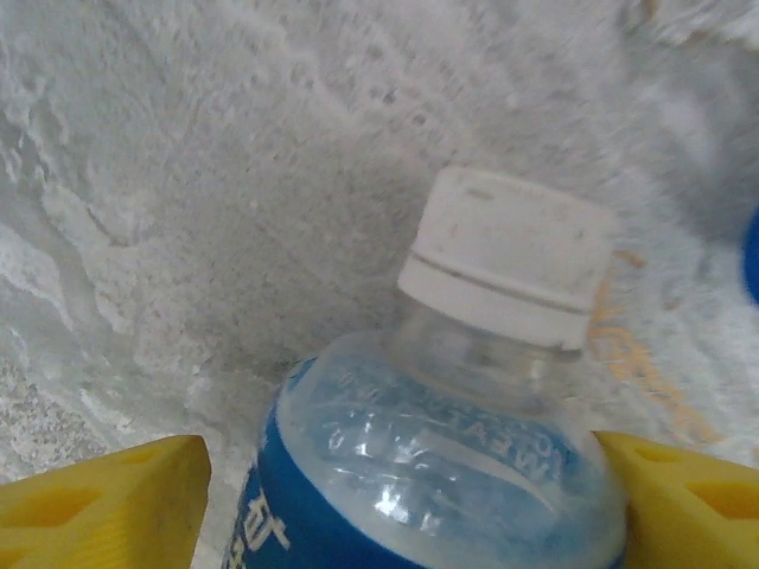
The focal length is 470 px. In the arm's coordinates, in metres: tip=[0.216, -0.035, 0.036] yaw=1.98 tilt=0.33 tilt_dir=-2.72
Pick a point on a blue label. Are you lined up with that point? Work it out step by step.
Blue label: pixel (344, 530)
Going straight down, the gripper lands at: (391, 460)
Error right in the image ≈ -0.006 m
Error up in the image ≈ 0.006 m (as if seen from straight overhead; perspective puts the point's pixel below the landing spot)
Image right, in the arm's axes = (cos(yaw), sin(yaw)) = (cos(1.98), sin(1.98)) = (-0.398, 0.917)
Image up, in the arm's axes = (-sin(yaw), cos(yaw)) = (-0.917, -0.398)
Move = error right * image right + error up * image up = -0.006 * (-0.398, 0.917) + 0.006 * (-0.917, -0.398) = (-0.003, -0.008) m
New position = tip + move = (0.216, -0.035) + (-0.003, -0.008) = (0.213, -0.043) m
Length of the move = sqrt((-0.003)^2 + (-0.008)^2) = 0.009 m
Lined up (within 0.02 m)? 0.009 < 0.02, so yes
